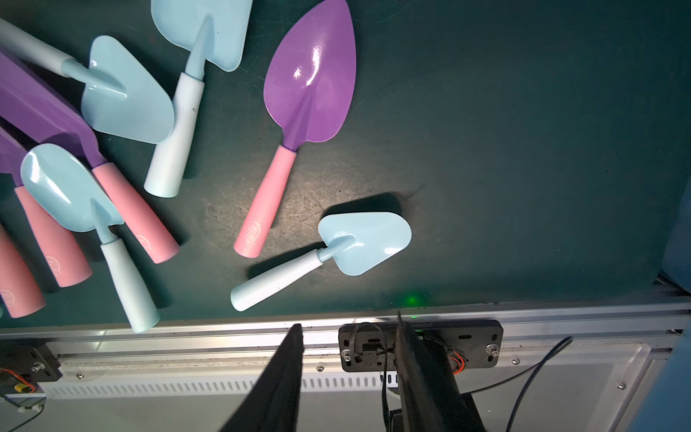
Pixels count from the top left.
Tapping the pink handle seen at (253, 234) on its left side as the camera sees it: will that move the pink handle away from the flat-nosed blue shovel seen at (363, 237)?

no

Which way, right or left in the image, would the pink handle be shoved if the flat-nosed blue shovel seen at (363, 237) were pushed straight into it?

left

Cutting away the image from the bottom up, is the pink handle gone before the purple shovel seen at (310, 75)?

yes

